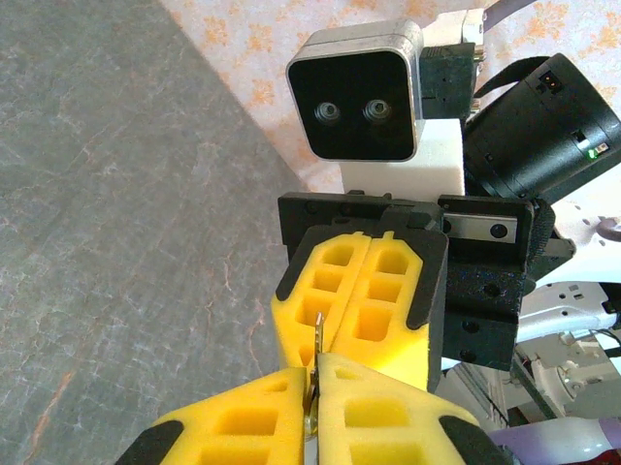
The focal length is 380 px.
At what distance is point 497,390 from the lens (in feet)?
3.32

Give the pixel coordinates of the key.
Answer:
(317, 334)

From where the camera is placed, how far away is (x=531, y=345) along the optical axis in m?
1.30

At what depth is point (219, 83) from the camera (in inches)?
27.70

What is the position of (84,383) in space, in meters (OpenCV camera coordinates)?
(-0.181, 0.123, 0.309)

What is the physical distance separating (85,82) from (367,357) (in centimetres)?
51.3

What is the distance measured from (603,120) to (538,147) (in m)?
0.03

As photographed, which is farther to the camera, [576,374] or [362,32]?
[576,374]

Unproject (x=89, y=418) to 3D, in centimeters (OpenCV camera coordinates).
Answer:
(-17.1, 14.8, 30.0)

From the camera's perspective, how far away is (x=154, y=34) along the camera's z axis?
2.051 feet

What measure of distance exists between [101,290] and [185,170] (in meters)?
0.22

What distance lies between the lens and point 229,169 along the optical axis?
0.60 metres

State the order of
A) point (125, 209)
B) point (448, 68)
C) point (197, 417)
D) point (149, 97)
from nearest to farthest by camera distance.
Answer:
point (197, 417) < point (448, 68) < point (125, 209) < point (149, 97)

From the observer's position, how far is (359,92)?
0.12 meters

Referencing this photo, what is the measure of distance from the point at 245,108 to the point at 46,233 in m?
0.47

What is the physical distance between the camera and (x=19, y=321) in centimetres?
29.7

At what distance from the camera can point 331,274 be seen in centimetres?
12.5

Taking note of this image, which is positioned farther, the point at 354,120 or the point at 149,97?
the point at 149,97
